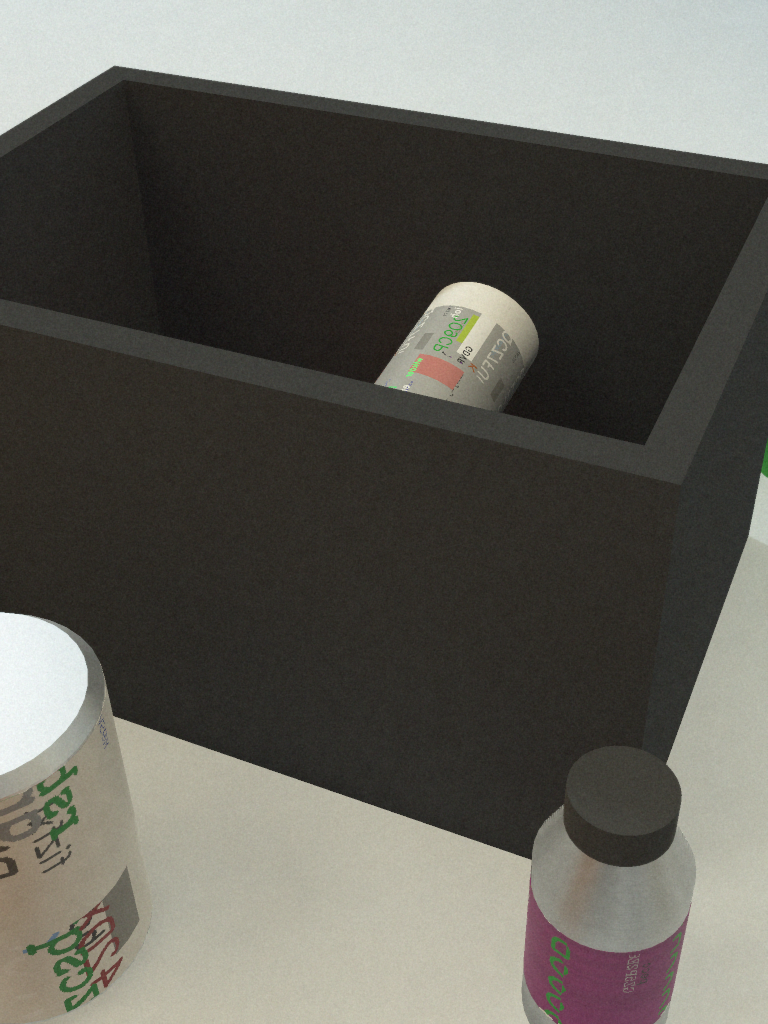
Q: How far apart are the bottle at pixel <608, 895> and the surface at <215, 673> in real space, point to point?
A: 171 mm
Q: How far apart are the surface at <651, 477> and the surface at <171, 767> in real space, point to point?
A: 233 mm
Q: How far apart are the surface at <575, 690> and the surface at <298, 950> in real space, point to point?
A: 126 mm
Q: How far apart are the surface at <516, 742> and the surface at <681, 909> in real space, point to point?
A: 81 mm
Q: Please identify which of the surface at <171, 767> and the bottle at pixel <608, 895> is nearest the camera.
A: the bottle at pixel <608, 895>
